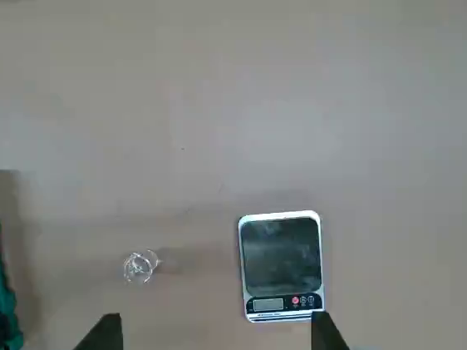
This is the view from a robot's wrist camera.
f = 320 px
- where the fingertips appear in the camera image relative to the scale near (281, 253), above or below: below
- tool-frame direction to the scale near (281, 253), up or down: down
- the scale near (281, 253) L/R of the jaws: right
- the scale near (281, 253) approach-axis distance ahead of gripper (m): 0.416
